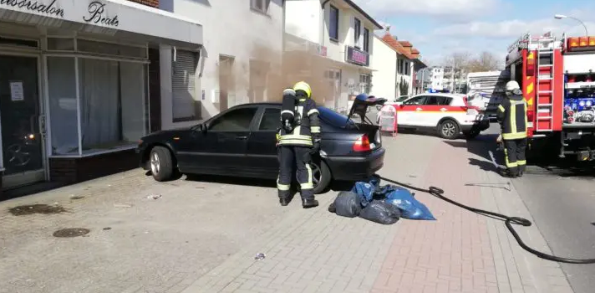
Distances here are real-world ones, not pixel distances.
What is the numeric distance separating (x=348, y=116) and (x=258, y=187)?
193cm

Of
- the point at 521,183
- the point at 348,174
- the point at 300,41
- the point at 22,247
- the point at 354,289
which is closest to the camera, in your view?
the point at 354,289

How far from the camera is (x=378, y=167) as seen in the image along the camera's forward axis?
7.57 metres

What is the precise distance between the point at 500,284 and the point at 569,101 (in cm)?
689

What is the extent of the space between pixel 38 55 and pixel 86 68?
37.7 inches

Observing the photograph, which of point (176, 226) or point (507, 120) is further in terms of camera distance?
point (507, 120)

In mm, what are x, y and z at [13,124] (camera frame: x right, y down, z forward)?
(-4486, -351, 7644)

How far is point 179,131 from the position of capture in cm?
835

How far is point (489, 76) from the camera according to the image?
1633cm

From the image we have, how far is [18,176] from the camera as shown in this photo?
771cm

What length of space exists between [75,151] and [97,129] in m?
0.97

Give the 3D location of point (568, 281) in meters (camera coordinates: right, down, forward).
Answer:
(2.43, 1.21, 4.28)

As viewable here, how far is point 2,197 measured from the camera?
7057 millimetres

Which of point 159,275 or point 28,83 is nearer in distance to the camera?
point 159,275

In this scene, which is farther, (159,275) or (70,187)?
(70,187)

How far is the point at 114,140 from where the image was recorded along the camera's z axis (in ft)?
32.1

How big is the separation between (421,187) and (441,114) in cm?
947

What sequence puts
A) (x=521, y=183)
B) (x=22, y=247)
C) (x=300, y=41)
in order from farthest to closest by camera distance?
(x=300, y=41) > (x=521, y=183) > (x=22, y=247)

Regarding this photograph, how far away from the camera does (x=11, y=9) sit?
5.95 meters

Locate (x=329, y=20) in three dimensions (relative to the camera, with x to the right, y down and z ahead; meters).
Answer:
(1.60, -6.23, 23.75)

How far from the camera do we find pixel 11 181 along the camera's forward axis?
7574 millimetres

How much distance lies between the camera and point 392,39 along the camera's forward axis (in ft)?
140

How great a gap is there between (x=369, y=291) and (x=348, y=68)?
2443cm
